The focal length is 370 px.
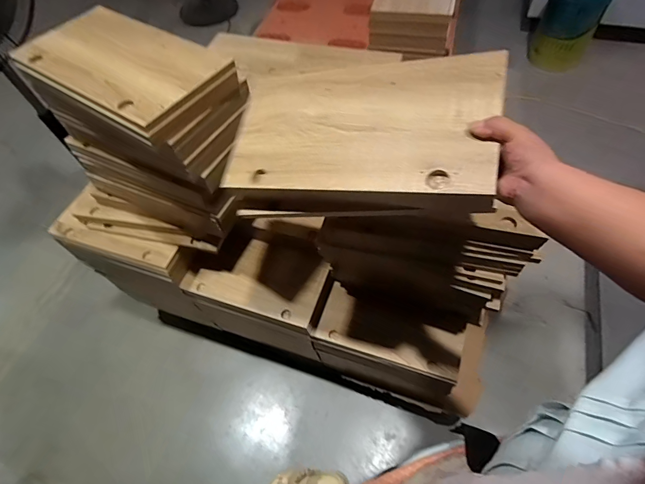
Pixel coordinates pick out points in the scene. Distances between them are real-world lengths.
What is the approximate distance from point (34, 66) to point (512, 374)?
1.472 metres

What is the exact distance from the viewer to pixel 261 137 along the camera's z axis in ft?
1.805

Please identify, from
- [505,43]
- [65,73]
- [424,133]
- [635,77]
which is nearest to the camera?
[424,133]

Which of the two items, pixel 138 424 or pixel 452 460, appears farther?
pixel 138 424

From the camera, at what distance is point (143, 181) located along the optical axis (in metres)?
0.769

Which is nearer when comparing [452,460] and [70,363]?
[452,460]

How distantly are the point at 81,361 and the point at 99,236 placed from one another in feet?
2.312

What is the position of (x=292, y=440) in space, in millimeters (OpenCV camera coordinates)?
(-96, 639, 1193)

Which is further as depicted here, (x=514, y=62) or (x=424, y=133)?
(x=514, y=62)

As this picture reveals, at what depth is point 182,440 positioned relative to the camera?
125.5 cm

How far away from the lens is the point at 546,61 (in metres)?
1.960

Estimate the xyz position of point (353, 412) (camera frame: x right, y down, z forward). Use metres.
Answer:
(0.103, 0.566, 1.234)

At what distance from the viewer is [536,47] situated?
1.993m

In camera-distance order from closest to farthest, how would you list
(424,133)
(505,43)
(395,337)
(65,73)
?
(424,133)
(65,73)
(395,337)
(505,43)

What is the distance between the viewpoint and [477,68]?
457 mm

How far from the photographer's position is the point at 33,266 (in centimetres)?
164.7

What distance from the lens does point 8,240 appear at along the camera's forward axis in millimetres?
1696

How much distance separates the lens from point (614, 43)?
6.689 ft

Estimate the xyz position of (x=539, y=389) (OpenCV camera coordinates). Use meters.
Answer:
(0.702, 0.476, 1.200)

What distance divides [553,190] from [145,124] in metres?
0.531

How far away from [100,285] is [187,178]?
3.713 feet

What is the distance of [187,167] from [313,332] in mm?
506

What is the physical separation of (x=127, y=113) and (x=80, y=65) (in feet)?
0.537
